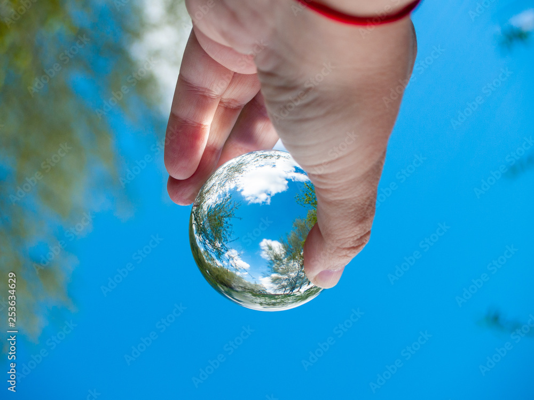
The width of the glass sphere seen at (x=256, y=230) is 60 millimetres.
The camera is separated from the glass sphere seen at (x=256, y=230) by 202 millimetres.
